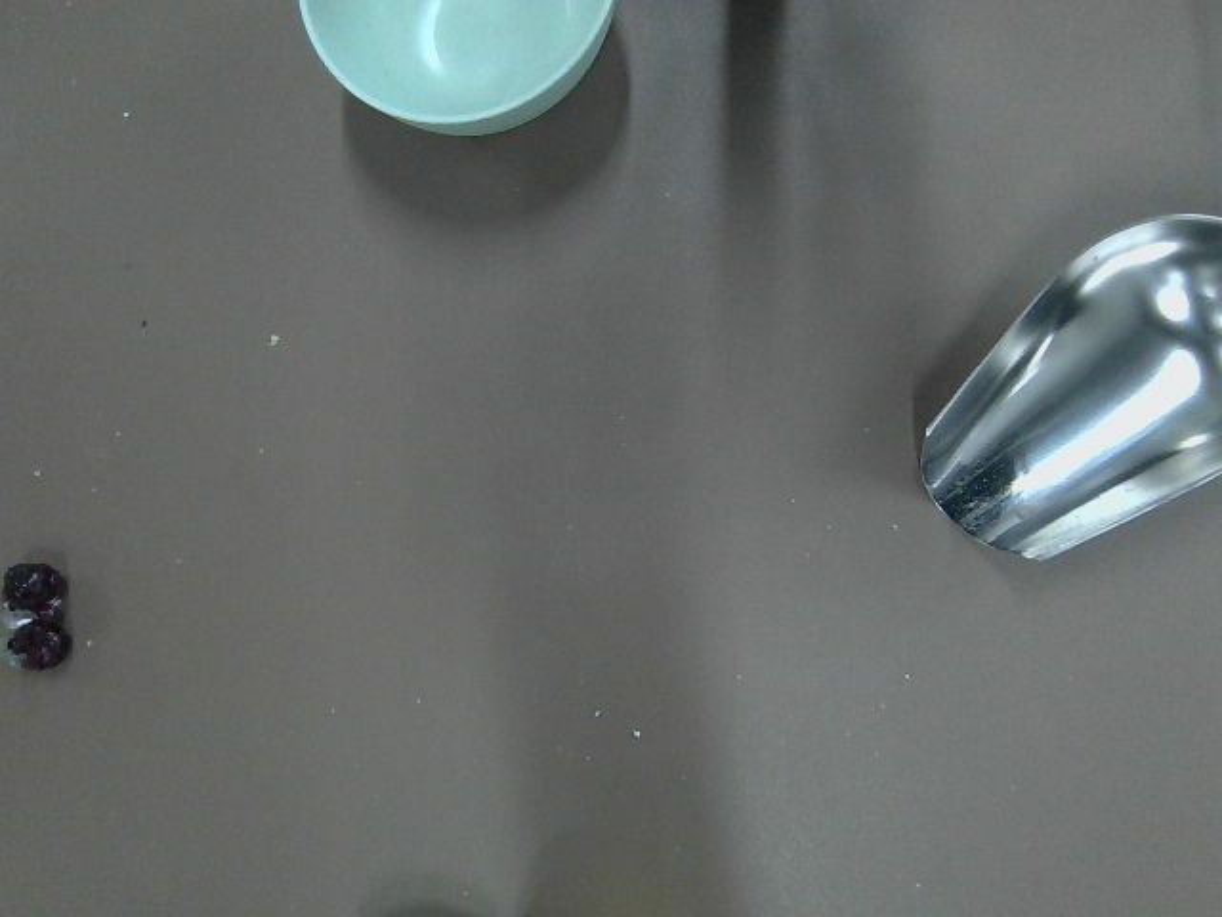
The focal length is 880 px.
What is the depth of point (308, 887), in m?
0.405
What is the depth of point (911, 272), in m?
0.376
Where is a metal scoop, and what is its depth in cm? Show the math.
Pixel: (1083, 425)
Edges: (1044, 292), (1148, 508)
Size in pixels = √((1148 - 1044)² + (508 - 292)²) = 240 px
Physical size ≈ 9.3 cm
Distance = focal length × physical size / size in pixels = 880 × 9.3 / 240 = 34.1 cm
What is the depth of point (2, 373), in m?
0.435
